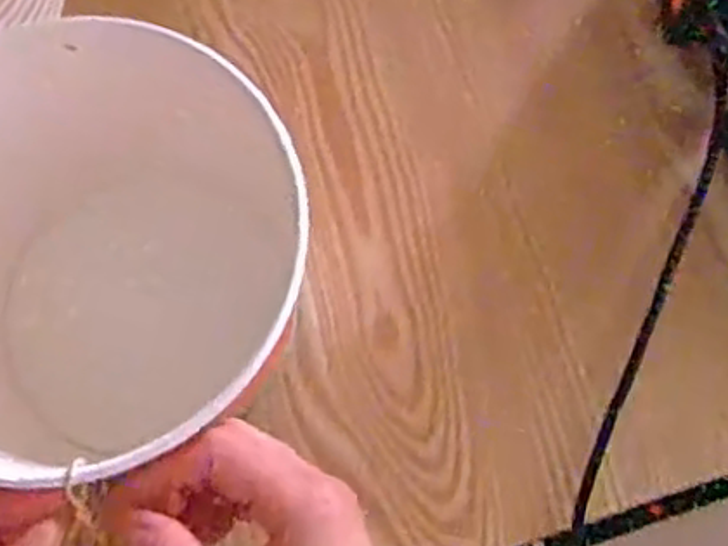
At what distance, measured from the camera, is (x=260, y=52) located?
0.511m

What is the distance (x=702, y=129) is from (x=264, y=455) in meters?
0.258

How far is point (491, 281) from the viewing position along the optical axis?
0.482 m

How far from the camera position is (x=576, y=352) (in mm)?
462

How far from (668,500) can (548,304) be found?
101 millimetres

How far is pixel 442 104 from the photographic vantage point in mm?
505

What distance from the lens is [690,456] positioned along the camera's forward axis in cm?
46.2

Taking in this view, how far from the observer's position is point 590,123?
0.491 metres

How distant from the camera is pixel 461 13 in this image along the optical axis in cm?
52.0

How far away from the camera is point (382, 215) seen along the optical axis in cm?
49.2

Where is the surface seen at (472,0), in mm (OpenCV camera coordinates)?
(60, -146, 522)

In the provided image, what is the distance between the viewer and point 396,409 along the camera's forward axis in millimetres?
472

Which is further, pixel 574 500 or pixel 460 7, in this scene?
pixel 460 7

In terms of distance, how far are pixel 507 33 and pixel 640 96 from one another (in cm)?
7.8

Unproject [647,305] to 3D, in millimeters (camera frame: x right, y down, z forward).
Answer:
(131, 14, 454)

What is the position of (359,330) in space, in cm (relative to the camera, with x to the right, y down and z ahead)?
(0.1, 2.5, 48.0)

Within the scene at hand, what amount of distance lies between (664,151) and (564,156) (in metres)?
0.049

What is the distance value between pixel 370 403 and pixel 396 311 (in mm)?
43

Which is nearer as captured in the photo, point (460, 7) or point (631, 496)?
point (631, 496)

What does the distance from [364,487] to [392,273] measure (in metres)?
0.097
